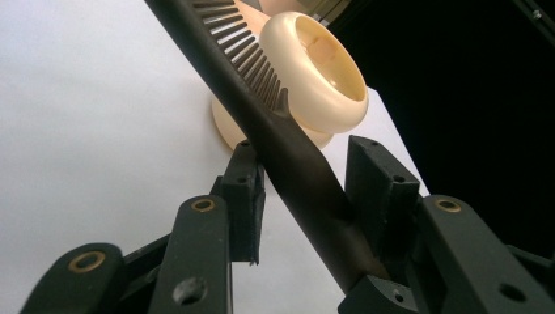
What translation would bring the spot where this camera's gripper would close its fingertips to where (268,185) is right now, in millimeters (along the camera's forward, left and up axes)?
(141, 17, -23)

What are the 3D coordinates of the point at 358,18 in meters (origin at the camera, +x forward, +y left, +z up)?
(1.443, -0.410, 0.706)

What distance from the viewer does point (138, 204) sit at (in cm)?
17.0

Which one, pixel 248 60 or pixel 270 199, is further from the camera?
pixel 270 199

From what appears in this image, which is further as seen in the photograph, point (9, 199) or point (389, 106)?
point (389, 106)

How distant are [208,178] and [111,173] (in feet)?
0.213

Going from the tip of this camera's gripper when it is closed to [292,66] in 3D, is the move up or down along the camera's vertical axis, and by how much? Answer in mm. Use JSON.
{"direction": "up", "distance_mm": 60}

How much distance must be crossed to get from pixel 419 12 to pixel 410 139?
1.754 ft

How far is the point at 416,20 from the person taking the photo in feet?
3.928

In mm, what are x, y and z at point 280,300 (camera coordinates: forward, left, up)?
(203, -2, -103)

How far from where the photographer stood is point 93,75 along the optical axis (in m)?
0.191

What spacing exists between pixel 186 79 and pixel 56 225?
0.499 feet

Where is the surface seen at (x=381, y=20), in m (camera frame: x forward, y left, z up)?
(1.338, -0.492, 0.649)

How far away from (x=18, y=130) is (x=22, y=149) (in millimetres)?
12

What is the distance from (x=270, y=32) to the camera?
19.2 centimetres

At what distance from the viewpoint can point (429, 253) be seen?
0.234 feet

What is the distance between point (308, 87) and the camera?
0.183m

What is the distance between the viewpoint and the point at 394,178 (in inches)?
3.13

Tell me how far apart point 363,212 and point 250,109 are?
49 mm

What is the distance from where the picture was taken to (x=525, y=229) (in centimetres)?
89.7

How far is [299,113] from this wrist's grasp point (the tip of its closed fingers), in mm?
88

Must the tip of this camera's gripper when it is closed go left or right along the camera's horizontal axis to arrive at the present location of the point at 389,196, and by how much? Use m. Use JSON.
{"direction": "right", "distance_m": 0.021}

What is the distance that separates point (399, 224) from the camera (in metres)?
0.081

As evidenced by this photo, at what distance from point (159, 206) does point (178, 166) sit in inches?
1.32

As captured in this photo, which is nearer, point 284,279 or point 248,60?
point 248,60

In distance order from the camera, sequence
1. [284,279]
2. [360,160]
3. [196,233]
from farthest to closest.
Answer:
[284,279]
[360,160]
[196,233]

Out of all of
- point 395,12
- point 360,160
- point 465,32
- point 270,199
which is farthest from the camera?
point 395,12
